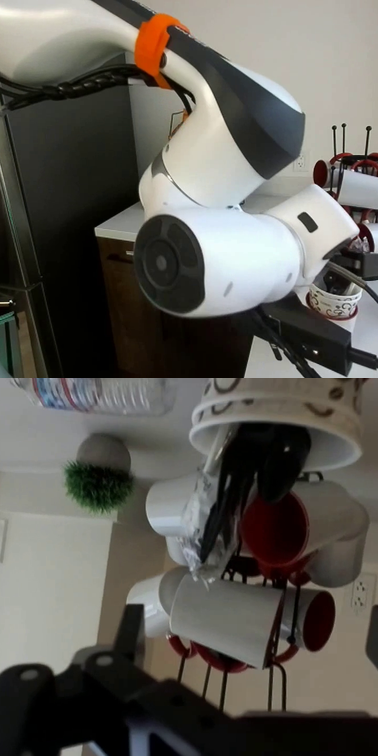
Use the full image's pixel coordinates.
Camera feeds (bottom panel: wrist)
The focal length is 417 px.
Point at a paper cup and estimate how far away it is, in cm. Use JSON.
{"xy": [282, 394], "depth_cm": 17.7}
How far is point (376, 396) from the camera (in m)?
0.445
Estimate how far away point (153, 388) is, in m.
0.387
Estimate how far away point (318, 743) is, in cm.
8.5
